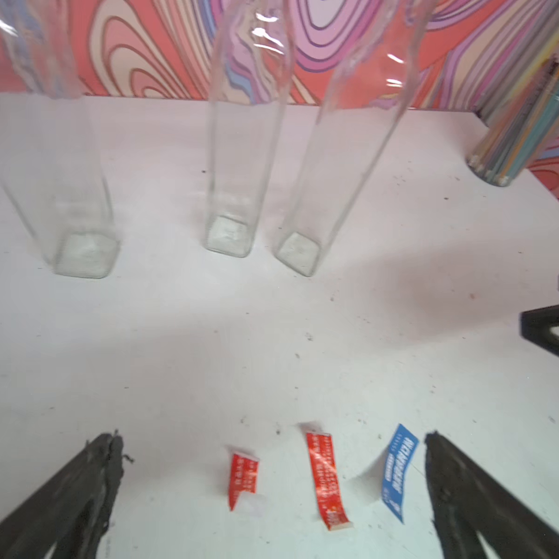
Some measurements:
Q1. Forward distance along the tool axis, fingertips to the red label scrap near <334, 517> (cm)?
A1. Estimated 6.8 cm.

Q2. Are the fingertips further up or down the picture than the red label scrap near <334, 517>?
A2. The fingertips are further up in the picture.

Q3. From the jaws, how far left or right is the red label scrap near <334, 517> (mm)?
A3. 50 mm to the right, more or less.

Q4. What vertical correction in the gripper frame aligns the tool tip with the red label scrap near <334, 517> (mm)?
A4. Move 167 mm down.

